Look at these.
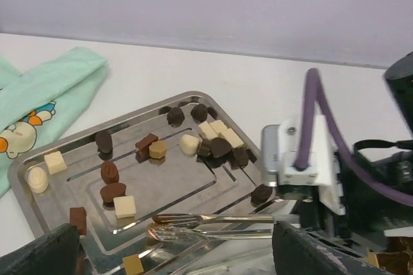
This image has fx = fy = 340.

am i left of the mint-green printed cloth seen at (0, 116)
No.
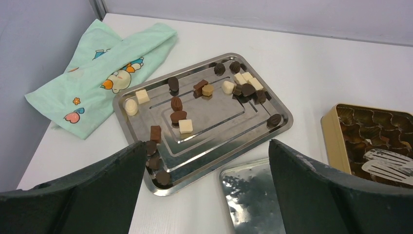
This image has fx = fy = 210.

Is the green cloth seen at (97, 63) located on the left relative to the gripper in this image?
Yes.
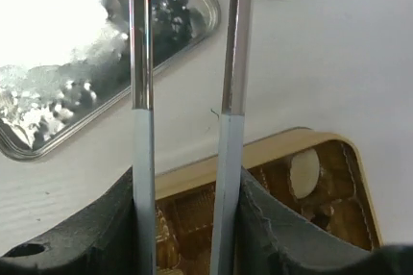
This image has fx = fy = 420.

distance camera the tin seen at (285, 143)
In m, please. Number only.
0.281
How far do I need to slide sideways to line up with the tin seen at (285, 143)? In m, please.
0.066 to the right
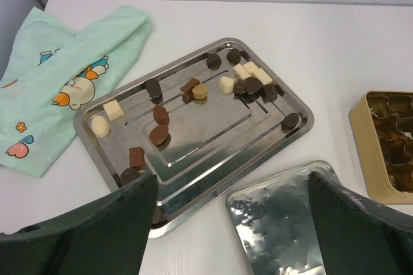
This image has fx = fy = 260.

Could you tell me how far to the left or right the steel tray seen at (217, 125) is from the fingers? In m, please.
0.028 to the left
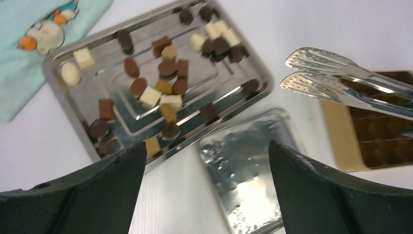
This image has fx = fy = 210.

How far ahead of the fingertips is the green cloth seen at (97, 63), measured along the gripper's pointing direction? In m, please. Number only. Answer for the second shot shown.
0.322
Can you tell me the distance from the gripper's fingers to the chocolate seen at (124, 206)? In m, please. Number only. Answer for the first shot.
0.304
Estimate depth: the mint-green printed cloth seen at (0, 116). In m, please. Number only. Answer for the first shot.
0.476
